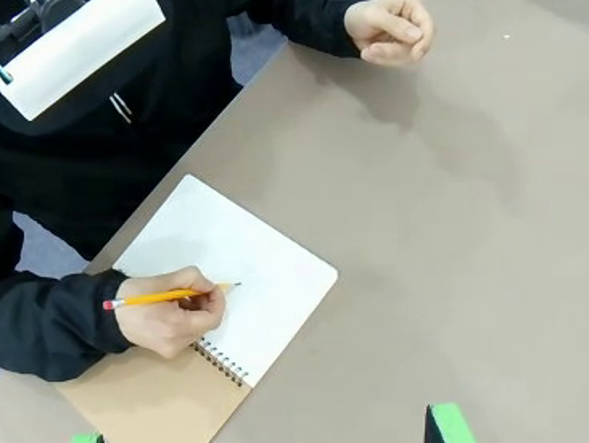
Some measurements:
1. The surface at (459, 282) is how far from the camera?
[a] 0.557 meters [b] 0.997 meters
a
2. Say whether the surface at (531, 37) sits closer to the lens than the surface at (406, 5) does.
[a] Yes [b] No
b
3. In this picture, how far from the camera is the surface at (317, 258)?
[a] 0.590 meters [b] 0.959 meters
a
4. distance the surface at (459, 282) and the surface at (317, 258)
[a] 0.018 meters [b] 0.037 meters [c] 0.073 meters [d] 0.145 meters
d
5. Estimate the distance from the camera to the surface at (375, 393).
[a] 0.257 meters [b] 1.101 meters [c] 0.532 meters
c
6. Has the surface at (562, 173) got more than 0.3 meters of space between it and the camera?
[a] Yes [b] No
a
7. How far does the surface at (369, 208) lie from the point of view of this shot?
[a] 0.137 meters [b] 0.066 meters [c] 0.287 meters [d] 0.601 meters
d
